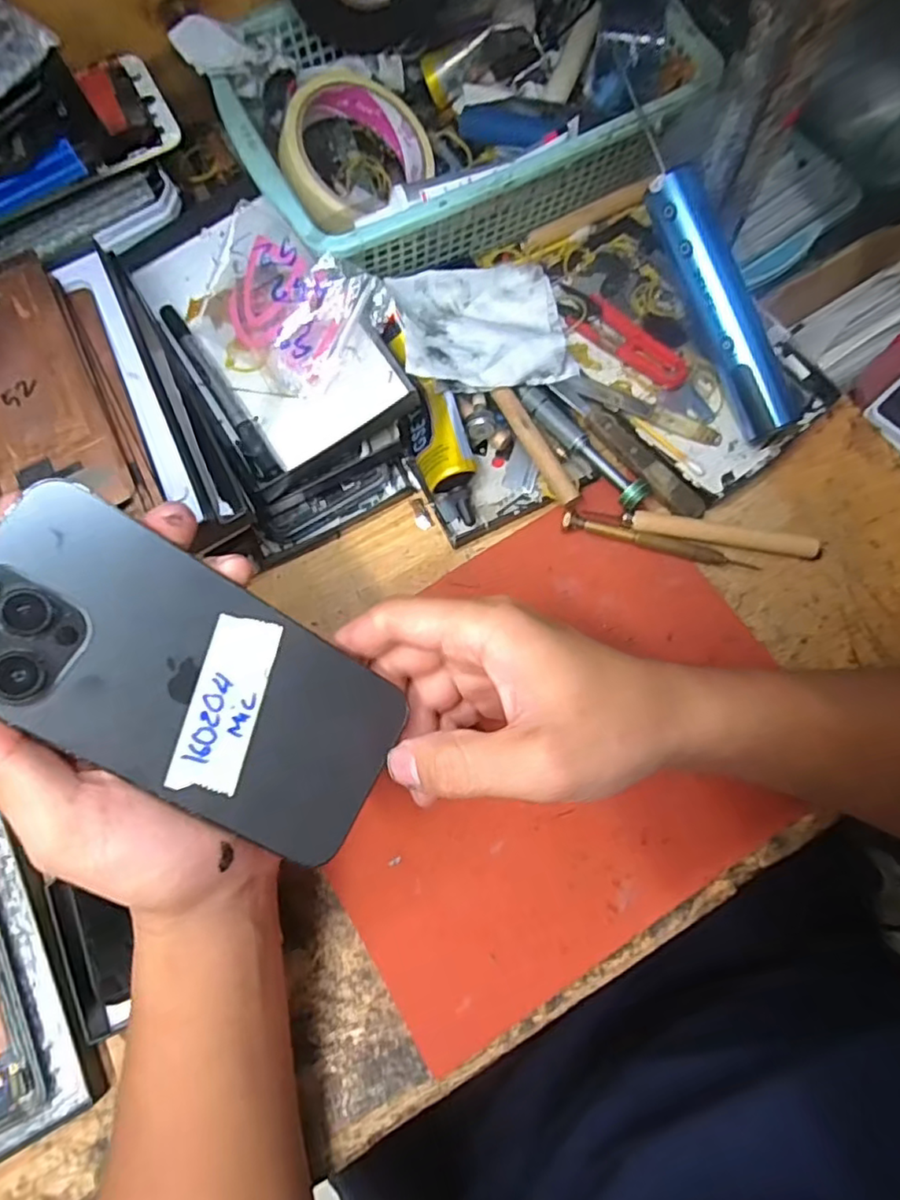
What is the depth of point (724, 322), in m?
0.34
